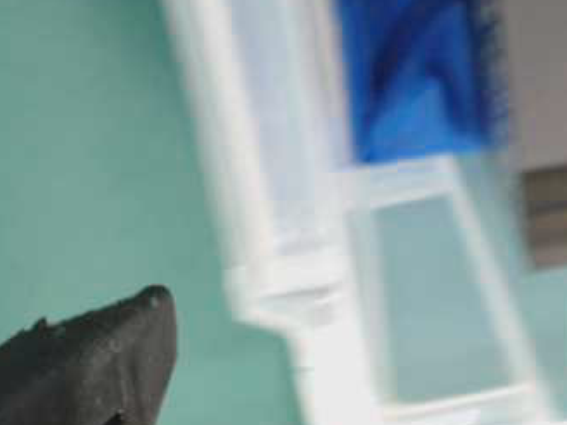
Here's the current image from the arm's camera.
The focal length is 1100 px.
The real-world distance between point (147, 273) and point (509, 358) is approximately seventeen centimetres.
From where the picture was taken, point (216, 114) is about twenty-two centimetres away.
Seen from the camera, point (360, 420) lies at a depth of twenty-five centimetres.
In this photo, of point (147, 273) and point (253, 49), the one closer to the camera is point (253, 49).
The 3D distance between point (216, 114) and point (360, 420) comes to eight centimetres.
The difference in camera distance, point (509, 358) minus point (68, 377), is seventeen centimetres.
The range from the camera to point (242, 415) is forty-five centimetres.
